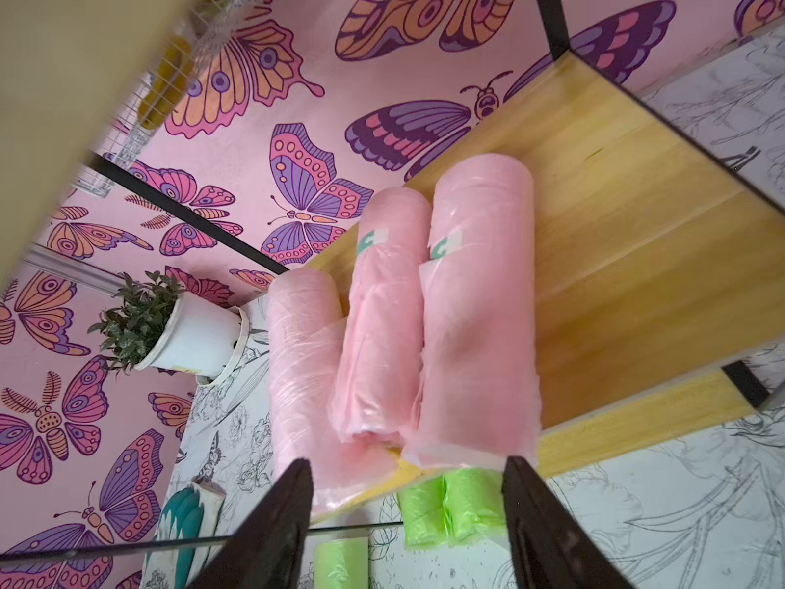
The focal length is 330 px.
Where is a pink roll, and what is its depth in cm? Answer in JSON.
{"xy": [481, 403], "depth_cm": 12.4}
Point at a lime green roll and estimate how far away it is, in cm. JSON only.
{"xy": [475, 485], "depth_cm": 26.2}
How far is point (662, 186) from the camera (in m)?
0.152
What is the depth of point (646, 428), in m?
0.251
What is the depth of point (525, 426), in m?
0.123
